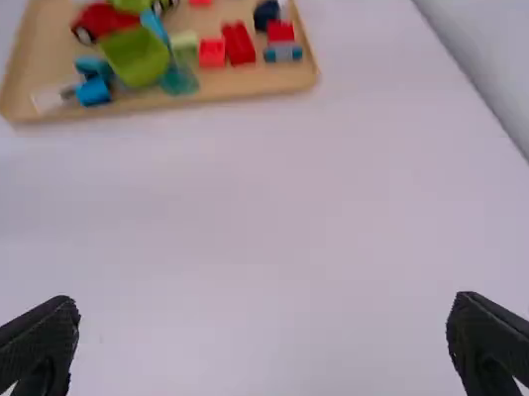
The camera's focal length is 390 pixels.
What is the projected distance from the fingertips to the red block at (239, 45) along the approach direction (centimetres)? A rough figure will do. about 43 centimetres
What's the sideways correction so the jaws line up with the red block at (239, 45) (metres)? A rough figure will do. left 0.03 metres
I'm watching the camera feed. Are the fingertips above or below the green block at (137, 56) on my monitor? below
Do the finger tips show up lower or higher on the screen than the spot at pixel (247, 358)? higher
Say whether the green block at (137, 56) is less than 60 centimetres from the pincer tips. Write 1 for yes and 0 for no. 1
